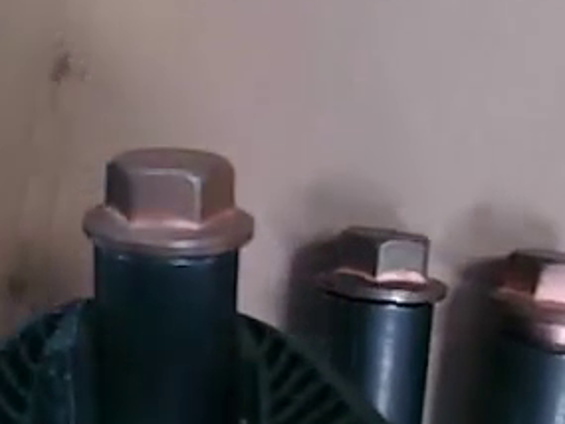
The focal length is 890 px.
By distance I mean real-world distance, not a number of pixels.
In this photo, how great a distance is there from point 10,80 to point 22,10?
0.46 inches

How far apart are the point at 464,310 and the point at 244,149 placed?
0.155 feet

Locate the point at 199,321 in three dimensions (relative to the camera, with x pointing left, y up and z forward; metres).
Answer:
(0.011, -0.015, 0.118)

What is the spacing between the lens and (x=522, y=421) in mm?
141

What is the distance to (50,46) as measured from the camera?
15.8 cm

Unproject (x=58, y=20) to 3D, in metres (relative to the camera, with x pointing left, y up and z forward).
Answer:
(0.041, 0.035, 0.160)

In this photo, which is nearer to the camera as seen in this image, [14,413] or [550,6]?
[14,413]

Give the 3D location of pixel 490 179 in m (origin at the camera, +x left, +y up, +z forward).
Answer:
(-0.036, 0.006, 0.159)

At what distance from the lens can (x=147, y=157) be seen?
117 mm

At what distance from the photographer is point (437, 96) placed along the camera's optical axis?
0.159 metres

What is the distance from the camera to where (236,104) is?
0.162 metres

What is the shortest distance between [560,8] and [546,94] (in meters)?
0.014

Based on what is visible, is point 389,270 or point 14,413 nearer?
point 14,413

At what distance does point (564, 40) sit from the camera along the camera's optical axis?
0.157 m

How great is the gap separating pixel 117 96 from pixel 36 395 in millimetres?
69

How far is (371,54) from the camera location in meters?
0.160

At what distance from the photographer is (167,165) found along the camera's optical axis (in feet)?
0.375

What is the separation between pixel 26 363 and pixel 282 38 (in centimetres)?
7.6

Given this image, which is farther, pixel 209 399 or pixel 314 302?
pixel 314 302

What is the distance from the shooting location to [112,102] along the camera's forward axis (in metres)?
0.163

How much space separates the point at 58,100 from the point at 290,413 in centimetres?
8.3
